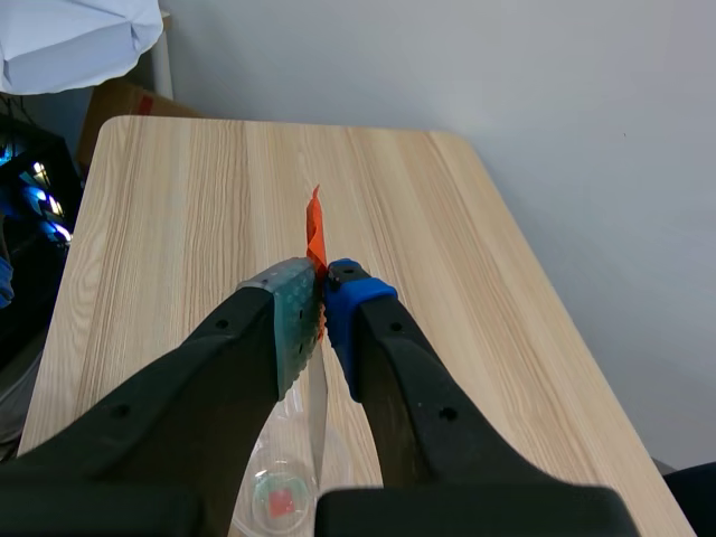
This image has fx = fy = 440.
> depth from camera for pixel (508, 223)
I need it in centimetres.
Approximately 67.0 cm.
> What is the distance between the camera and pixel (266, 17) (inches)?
That's 31.5 in.
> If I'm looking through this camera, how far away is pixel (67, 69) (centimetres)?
Close to 63.7 cm.
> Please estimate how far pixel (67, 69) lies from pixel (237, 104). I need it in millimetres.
I'd say 367 mm.
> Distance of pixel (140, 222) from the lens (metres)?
0.532 m.
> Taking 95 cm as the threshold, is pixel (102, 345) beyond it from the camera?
no
